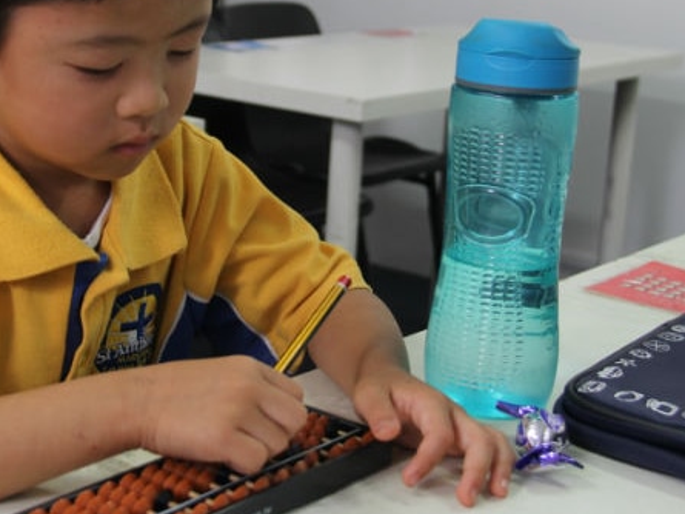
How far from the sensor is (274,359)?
102 centimetres

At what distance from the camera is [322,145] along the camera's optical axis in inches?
113

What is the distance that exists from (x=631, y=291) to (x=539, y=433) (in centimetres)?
41

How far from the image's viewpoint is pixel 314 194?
2.58m

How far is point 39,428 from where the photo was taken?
0.68 m

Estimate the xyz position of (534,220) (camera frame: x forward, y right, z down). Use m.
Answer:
(0.84, 0.13, -0.02)

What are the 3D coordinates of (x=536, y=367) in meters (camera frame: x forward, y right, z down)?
(0.84, 0.13, 0.07)

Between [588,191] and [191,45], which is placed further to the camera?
[588,191]

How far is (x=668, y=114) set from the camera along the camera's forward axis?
10.5ft

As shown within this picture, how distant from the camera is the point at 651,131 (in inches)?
127

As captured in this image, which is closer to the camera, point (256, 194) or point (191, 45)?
point (191, 45)

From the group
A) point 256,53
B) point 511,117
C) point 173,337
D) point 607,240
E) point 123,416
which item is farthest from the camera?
point 607,240

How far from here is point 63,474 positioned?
0.70 metres

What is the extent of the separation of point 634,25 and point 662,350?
241 centimetres

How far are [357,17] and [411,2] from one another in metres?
0.18

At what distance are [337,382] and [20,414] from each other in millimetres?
284

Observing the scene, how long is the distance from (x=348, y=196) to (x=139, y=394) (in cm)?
136

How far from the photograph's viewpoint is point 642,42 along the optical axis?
10.4 feet

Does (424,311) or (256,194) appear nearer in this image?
(256,194)

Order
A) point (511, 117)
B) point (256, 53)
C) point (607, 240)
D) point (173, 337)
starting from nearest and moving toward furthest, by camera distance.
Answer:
point (511, 117), point (173, 337), point (256, 53), point (607, 240)

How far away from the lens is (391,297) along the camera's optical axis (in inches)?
133

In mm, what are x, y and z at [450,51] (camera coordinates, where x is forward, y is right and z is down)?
(2694, 233, -446)

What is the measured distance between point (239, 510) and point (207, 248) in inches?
15.1
